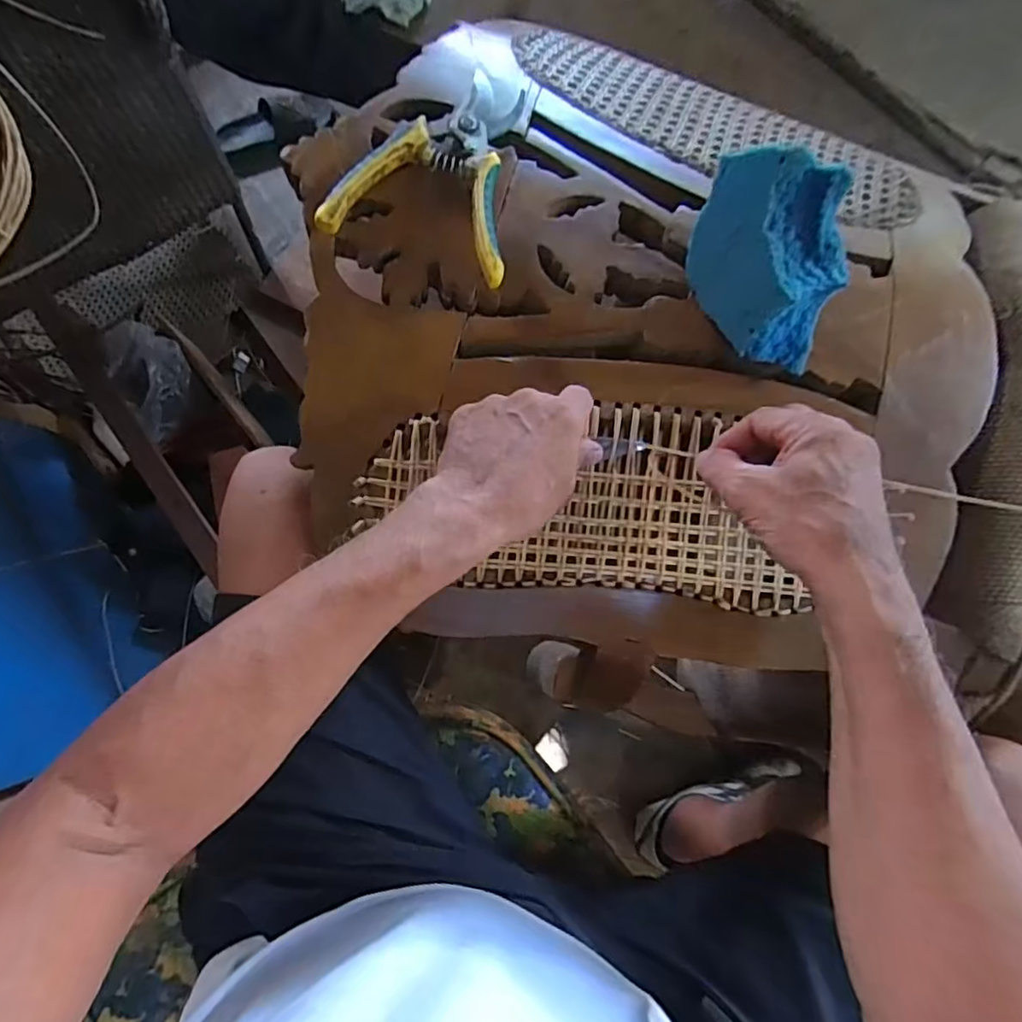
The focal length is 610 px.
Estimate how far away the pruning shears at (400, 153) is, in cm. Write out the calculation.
Opposite edges: (478, 74), (479, 271)
True span parallel to the image plane ~ 14.5 cm
Span in pixels = sqrt((479 - 478)**2 + (271 - 74)**2) = 197 px
Depth = focal length * true span / span in pixels = 610 * 14.5 / 197 = 44.9 cm
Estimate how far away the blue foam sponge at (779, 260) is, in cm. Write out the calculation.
Opposite edges: (790, 145), (790, 375)
True span parallel to the image plane ~ 15.6 cm
Span in pixels = 375 - 145 = 230 px
Depth = focal length * true span / span in pixels = 610 * 15.6 / 230 = 41.4 cm
